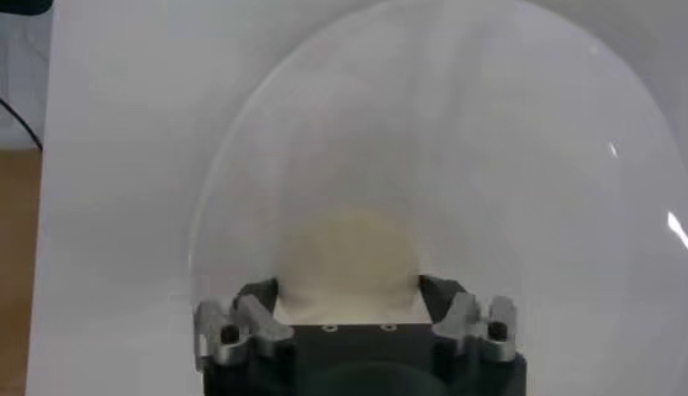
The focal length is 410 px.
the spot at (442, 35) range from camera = 228 mm.
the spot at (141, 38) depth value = 220 mm.
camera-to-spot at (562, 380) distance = 274 mm.
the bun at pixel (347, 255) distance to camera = 257 mm.
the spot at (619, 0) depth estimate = 276 mm.
